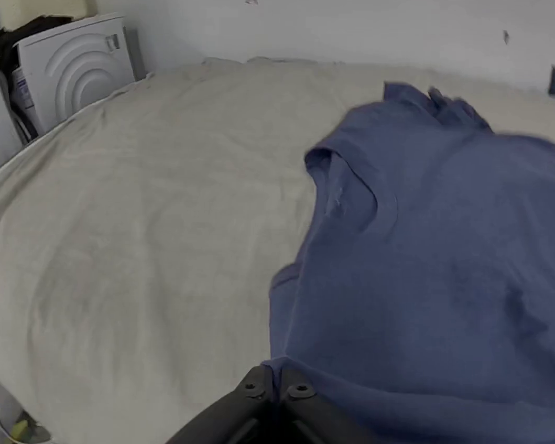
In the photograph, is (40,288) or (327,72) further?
(327,72)

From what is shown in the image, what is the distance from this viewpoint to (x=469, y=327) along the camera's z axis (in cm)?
15.8

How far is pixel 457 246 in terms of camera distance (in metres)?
0.214

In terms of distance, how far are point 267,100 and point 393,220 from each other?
417 mm

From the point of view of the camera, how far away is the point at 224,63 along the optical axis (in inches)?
41.07

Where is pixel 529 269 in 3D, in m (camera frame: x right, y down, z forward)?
(0.199, 0.035, 0.179)

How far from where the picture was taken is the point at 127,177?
37.8cm

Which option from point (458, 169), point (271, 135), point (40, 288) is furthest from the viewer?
point (271, 135)

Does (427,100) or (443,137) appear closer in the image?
(443,137)

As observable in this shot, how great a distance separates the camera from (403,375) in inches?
5.67

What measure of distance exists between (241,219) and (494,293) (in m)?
0.225

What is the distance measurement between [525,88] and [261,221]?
1.209 m

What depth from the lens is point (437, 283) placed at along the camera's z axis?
0.625ft

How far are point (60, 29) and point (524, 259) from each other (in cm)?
138.2

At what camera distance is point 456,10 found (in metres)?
0.759

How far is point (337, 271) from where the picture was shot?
19.9 cm

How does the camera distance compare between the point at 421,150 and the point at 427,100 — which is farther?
the point at 427,100

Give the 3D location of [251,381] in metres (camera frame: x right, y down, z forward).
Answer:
(-0.009, 0.053, 0.089)

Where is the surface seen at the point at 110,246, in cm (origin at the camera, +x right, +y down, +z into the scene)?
(-16.9, 2.3, 27.2)

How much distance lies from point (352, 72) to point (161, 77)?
0.668 metres

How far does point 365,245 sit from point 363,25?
1051mm

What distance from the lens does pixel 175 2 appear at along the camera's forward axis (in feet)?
3.471

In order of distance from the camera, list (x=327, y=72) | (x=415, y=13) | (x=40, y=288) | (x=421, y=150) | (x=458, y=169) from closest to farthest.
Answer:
1. (x=40, y=288)
2. (x=458, y=169)
3. (x=421, y=150)
4. (x=327, y=72)
5. (x=415, y=13)
